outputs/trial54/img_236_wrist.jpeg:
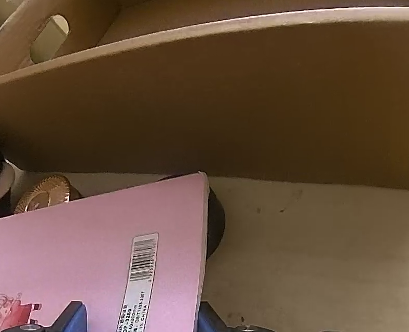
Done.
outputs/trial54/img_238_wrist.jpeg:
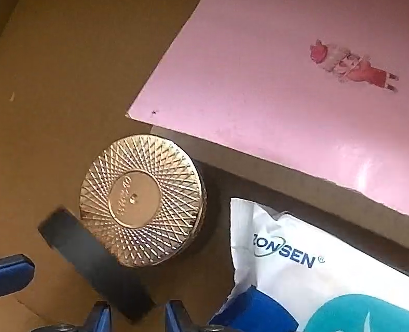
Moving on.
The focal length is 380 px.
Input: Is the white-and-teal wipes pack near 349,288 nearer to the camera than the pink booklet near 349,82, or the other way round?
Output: the white-and-teal wipes pack
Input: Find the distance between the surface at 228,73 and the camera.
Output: 17.3 cm
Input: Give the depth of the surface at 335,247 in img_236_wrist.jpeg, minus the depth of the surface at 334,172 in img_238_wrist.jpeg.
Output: 6.1 cm
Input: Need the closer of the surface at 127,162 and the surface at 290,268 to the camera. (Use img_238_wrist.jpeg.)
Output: the surface at 290,268
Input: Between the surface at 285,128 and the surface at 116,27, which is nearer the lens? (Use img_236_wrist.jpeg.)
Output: the surface at 285,128
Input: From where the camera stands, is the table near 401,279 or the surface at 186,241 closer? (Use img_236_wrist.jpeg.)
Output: the surface at 186,241
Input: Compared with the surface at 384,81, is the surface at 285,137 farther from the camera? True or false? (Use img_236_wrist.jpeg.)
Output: true
